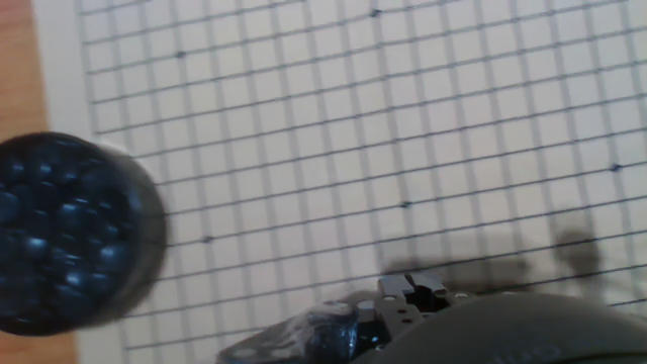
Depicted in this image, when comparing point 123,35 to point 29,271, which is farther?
point 123,35

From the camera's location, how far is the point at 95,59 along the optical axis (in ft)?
1.108

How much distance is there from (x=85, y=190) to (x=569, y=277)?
32.4 centimetres

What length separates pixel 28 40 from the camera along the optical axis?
0.343 m

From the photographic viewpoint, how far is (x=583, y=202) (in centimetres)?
31.0

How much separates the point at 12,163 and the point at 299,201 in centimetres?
19.0

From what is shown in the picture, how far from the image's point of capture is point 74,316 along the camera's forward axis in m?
0.292

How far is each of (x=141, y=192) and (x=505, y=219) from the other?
25.6cm

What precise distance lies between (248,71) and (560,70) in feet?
0.711

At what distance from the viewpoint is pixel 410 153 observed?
319 millimetres

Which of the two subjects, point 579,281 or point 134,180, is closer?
point 579,281

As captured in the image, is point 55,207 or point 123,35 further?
point 123,35

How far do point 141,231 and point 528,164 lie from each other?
259 mm

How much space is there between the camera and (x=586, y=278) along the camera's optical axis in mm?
309

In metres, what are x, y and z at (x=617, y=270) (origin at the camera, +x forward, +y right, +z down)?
(0.307, 0.192, 0.057)

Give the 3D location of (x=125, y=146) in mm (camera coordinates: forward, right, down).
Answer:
(334, -149, -28)

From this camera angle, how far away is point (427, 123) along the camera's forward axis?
319 millimetres

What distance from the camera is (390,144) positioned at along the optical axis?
32.0 cm

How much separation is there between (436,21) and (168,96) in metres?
0.198

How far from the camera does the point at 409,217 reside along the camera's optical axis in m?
0.318

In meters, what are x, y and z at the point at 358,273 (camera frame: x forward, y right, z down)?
(0.320, 0.020, 0.062)
